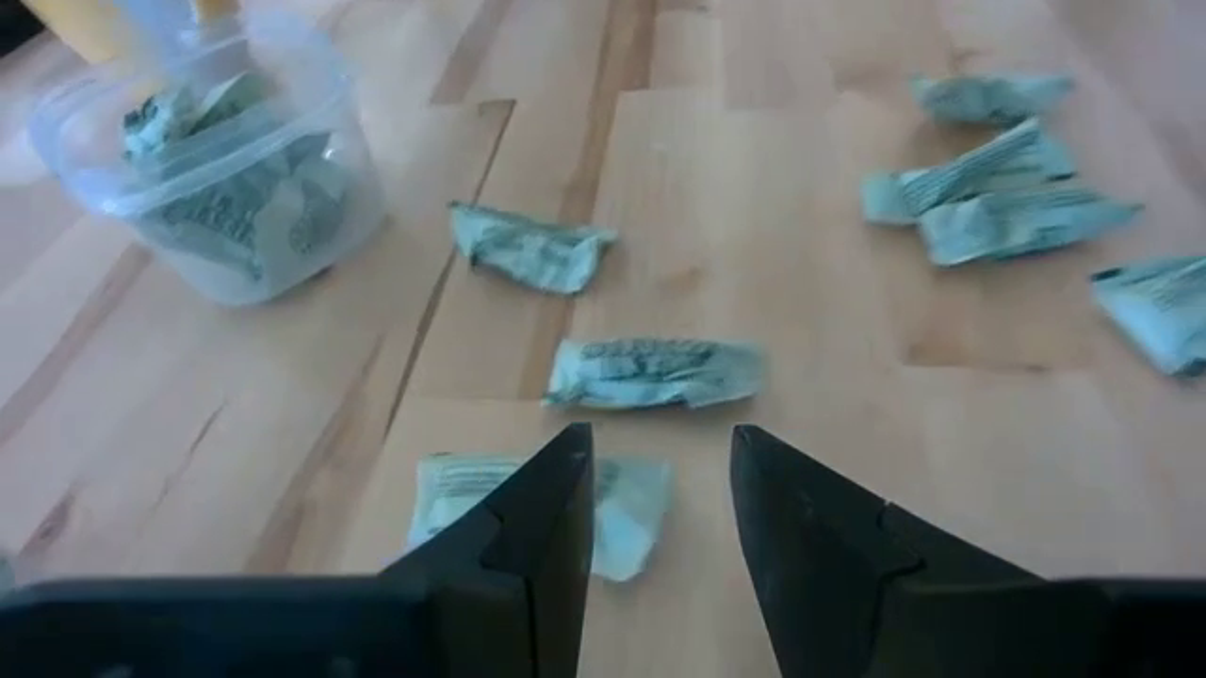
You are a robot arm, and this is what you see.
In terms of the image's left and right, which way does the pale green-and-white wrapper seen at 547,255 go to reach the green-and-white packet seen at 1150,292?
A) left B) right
B) right
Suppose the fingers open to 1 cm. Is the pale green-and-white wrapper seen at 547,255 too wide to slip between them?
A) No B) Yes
B) Yes
